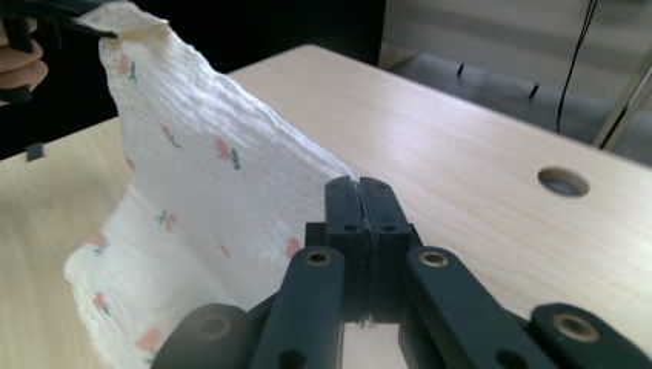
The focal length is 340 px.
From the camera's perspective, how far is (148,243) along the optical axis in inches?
12.40

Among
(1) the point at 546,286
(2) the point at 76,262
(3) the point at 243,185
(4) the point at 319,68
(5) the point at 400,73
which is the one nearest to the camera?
(3) the point at 243,185

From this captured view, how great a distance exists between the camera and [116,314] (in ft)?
0.901

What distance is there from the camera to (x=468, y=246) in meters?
0.306

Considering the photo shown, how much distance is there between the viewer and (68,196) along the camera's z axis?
15.79 inches

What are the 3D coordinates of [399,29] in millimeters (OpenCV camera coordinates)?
(362, -759, 1638)

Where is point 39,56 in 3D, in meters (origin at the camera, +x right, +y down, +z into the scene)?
(-0.244, -0.109, 0.283)

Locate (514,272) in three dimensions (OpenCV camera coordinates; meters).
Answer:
(0.161, 0.076, 0.283)

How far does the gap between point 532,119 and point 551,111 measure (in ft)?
0.386

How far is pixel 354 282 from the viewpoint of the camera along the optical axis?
79 millimetres

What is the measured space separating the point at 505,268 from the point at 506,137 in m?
0.204

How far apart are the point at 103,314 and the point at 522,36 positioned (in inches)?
60.25

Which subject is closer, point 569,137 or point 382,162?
point 382,162

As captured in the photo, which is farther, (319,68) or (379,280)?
(319,68)

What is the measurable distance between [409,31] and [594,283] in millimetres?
1573

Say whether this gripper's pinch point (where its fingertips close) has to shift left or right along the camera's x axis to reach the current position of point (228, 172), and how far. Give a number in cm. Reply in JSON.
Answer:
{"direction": "left", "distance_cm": 6.4}

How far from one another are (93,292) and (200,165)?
0.187m

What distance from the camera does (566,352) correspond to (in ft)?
0.157

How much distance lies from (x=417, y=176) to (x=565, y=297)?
6.95 inches

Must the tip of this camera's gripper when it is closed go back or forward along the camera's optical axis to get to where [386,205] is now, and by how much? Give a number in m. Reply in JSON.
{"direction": "back", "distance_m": 0.021}

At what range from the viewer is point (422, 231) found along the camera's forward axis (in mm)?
323

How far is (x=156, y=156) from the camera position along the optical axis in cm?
23.4

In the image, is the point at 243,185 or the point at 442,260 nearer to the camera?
the point at 442,260

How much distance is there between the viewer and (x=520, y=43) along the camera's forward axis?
1294 millimetres

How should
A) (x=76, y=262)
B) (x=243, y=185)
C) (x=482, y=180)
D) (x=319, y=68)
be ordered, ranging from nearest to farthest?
1. (x=243, y=185)
2. (x=76, y=262)
3. (x=482, y=180)
4. (x=319, y=68)

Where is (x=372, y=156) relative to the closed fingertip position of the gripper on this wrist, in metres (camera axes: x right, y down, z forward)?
(0.050, -0.041, 0.303)

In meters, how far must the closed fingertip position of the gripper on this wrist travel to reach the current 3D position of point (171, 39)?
0.191
